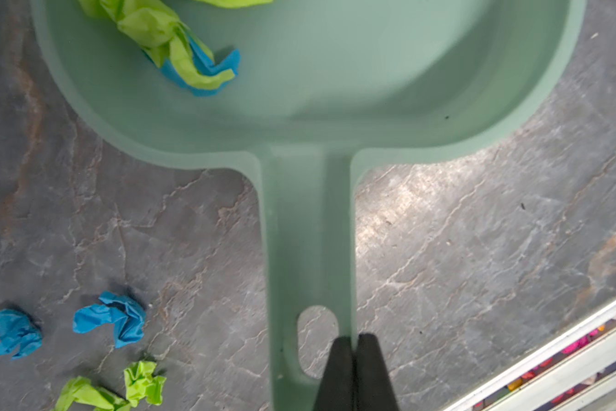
Moving straight along its axis, the tool tip reaches the level of the pale mint-green plastic dustpan after 2.3in.
The pale mint-green plastic dustpan lies to the gripper's right.
